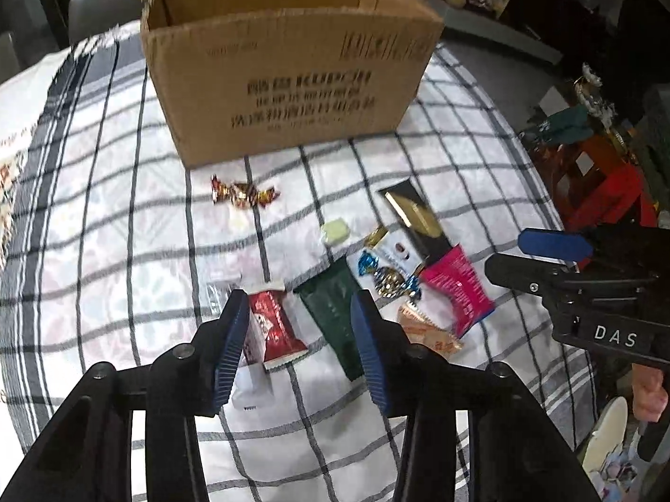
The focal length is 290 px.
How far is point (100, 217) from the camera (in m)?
0.23
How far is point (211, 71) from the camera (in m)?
0.17
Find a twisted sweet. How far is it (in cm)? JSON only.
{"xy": [244, 194], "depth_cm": 24.2}
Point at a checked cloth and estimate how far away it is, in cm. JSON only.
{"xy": [114, 195], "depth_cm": 24.6}
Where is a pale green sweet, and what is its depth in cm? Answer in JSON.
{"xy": [335, 232], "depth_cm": 24.0}
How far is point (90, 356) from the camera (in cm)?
18.0
